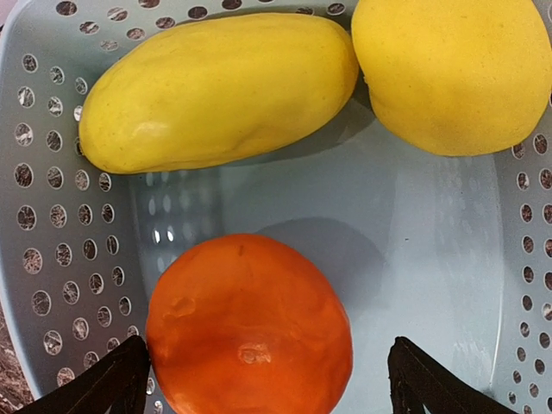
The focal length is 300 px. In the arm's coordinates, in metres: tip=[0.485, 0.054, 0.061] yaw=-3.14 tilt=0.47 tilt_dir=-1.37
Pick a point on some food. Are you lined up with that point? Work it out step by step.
Food: pixel (247, 331)
Going straight down, the gripper lands at: (269, 357)
Gap right in the image ≈ -0.005 m
Gap up in the image ≈ 0.015 m
Image right, in the arm's axes = (cos(yaw), sin(yaw)) = (cos(-3.14), sin(-3.14)) = (-1.000, -0.002)
Image up, in the arm's axes = (-sin(yaw), cos(yaw)) = (0.002, -1.000)
Move = gap right * image right + gap up * image up = -0.005 * (-1.000, -0.002) + 0.015 * (0.002, -1.000) = (0.005, -0.015) m
Goal = tip + move = (0.485, 0.054) + (0.005, -0.015) = (0.490, 0.039) m
Length of the move = sqrt(0.005^2 + (-0.015)^2) = 0.016 m
Lined up (within 0.02 m)? 0.016 < 0.02, so yes
